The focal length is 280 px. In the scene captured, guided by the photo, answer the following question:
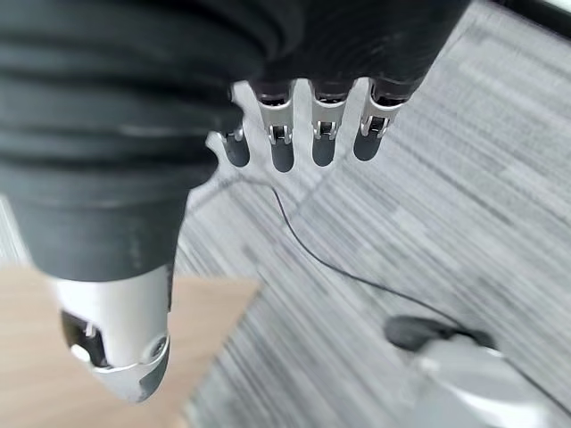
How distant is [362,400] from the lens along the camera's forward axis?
592 millimetres

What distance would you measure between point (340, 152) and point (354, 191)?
0.107m

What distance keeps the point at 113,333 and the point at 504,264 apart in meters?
0.654

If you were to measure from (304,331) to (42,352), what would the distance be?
49.5 cm

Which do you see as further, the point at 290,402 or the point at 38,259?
the point at 290,402

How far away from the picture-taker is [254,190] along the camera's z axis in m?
0.779

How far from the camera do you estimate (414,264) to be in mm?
595

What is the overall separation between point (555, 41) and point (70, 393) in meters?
1.076

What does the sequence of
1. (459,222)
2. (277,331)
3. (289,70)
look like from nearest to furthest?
(289,70) → (459,222) → (277,331)

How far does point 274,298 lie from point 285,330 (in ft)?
0.262

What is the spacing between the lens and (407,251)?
604mm

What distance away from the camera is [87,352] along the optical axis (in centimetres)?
14.6

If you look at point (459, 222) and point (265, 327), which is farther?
point (265, 327)

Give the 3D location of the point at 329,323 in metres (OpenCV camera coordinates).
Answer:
(0.129, 0.216, 0.645)

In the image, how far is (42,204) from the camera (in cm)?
4.9

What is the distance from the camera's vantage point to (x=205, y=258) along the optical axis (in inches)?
31.79

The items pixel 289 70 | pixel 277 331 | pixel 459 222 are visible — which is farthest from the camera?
pixel 277 331

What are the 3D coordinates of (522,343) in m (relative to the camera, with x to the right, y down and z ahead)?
(0.446, 0.205, 0.502)

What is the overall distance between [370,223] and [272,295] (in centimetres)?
29.6

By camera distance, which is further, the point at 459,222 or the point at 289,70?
the point at 459,222

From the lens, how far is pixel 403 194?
0.626 meters

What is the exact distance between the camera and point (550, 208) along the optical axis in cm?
52.3

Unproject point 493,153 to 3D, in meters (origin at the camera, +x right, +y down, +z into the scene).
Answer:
(0.449, -0.154, 0.573)
